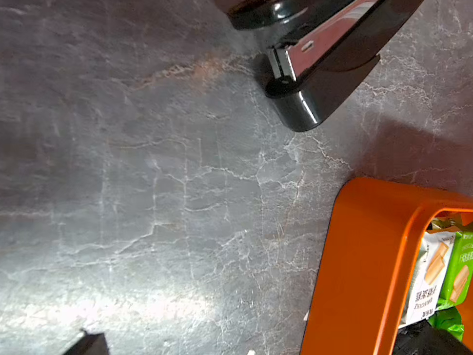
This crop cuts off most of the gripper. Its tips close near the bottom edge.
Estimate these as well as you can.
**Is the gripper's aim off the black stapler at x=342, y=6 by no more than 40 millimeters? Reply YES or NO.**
NO.

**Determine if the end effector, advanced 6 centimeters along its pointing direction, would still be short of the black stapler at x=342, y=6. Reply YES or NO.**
YES.

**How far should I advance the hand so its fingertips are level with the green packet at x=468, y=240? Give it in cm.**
Ignoring sideways offset, the green packet at x=468, y=240 is ahead of the fingertips along the gripper's axis by 15.6 centimeters.

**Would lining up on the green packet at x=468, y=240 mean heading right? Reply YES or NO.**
YES.

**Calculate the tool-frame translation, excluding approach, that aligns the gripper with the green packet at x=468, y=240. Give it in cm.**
The in-plane displacement from the gripper axis to the green packet at x=468, y=240 amounts to 17.0 centimeters to the right and 9.1 centimeters down.

